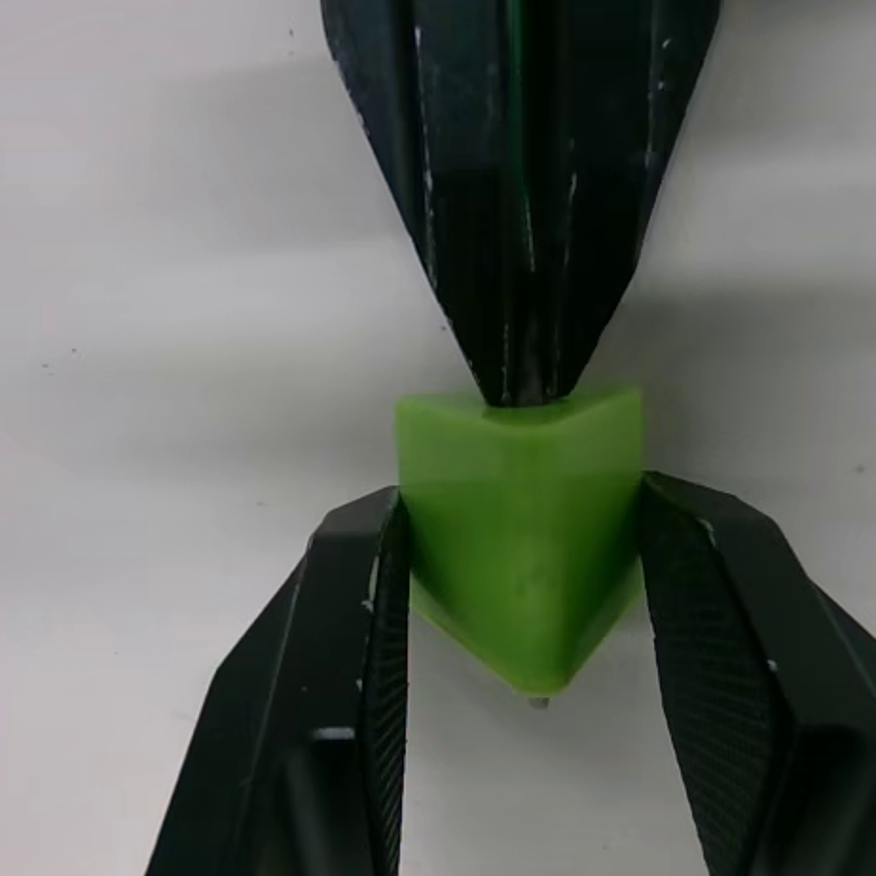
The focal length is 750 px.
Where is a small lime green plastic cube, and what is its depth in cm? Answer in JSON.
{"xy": [518, 512], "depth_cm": 7.6}
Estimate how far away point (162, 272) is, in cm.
10.7
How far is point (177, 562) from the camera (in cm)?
10.8
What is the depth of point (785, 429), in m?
0.100
